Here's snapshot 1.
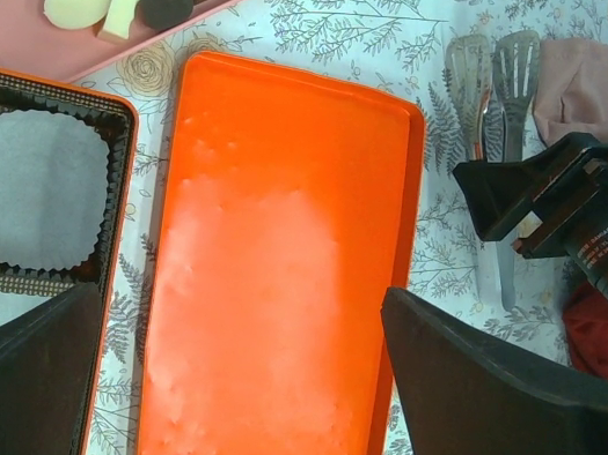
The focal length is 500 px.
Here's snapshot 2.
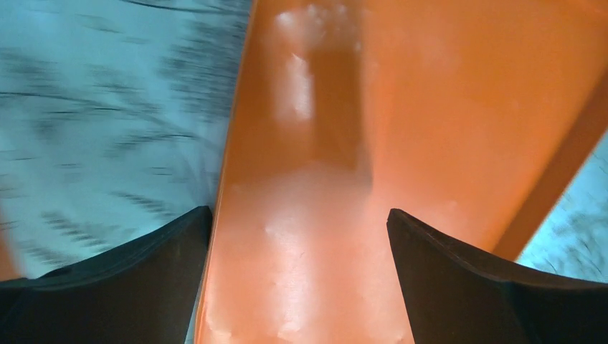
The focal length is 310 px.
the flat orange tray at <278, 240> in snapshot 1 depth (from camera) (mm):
370
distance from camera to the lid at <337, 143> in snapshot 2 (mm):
150
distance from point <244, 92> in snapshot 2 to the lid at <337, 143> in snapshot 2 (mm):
50
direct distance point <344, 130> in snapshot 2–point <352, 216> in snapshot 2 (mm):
52
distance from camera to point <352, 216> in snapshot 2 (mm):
174
